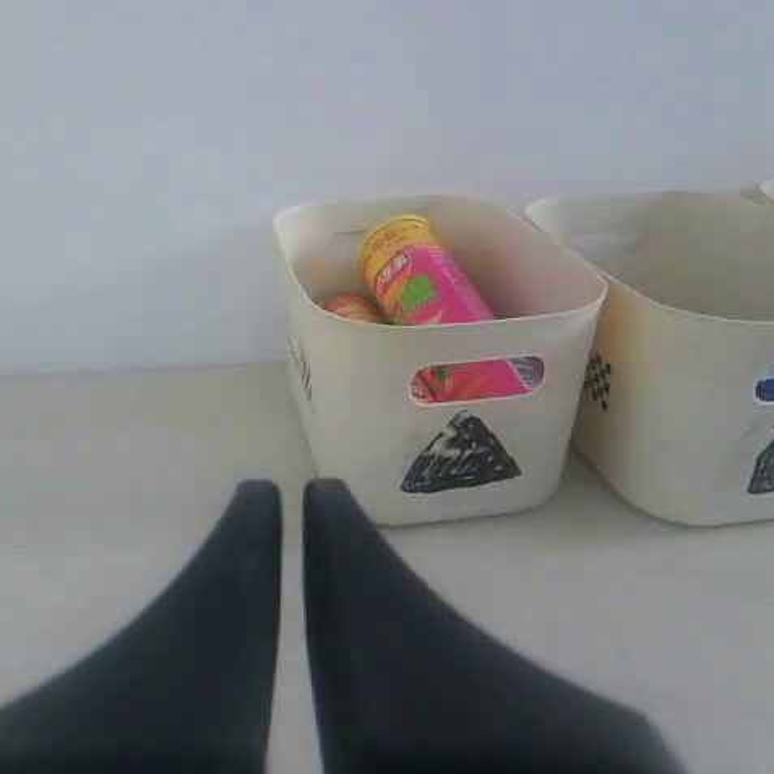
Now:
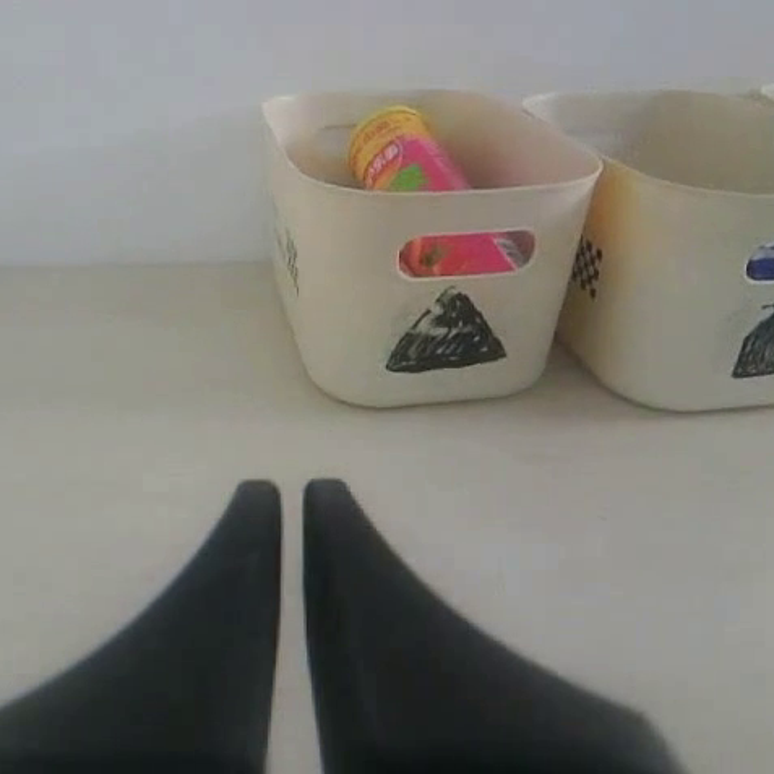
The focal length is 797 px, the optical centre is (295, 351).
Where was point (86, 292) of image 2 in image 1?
[103, 401]
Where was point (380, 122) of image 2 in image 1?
[388, 231]
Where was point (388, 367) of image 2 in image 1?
[403, 488]
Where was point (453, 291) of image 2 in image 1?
[465, 414]
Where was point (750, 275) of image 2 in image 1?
[760, 395]
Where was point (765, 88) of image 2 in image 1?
[765, 185]
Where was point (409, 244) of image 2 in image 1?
[421, 372]
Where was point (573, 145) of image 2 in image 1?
[578, 263]
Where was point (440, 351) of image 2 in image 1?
[454, 471]
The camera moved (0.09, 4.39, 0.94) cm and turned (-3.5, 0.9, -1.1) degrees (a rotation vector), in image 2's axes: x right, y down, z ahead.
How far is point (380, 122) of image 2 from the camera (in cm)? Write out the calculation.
Same point in image 1: (388, 231)
Lens distortion: small
With the camera's turn undone = (388, 231) rotated by (3.5, -0.9, 1.1) degrees = (379, 183)
Shift in y = 183 - 122 = 61 px
Pixels from centre = 183 - 351 = -168 px
Depth = (focal length × move down - pixels from centre × move ahead) / shift = (797 × 4.39 - (-168) × 0.94) / 61 = (3498.83 - (-157.92)) / 61 = 3656.75 / 61 = 59.9 cm
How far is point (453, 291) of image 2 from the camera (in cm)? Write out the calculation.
Same point in image 1: (465, 414)
Lens distortion: small
With the camera's turn undone = (465, 414) rotated by (3.5, -0.9, 1.1) degrees = (451, 368)
Shift in y = 368 - 291 = 77 px
Pixels from centre = 368 - 351 = 17 px
Depth = (focal length × move down - pixels from centre × move ahead) / shift = (797 × 4.39 - 17 × 0.94) / 77 = (3498.83 - 15.98) / 77 = 3482.85 / 77 = 45.2 cm
